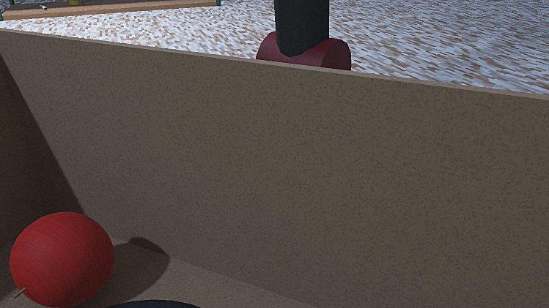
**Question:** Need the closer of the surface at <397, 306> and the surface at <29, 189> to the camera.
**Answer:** I'd say the surface at <397, 306>.

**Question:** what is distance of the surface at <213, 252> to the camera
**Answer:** 40.4 cm or so.

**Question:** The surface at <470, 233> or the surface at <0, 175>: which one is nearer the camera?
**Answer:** I'd say the surface at <470, 233>.

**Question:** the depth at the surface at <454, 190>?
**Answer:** Roughly 27.1 cm.

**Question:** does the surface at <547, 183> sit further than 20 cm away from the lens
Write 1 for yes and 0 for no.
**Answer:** 1

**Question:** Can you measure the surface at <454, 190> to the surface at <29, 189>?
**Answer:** 43.7 cm

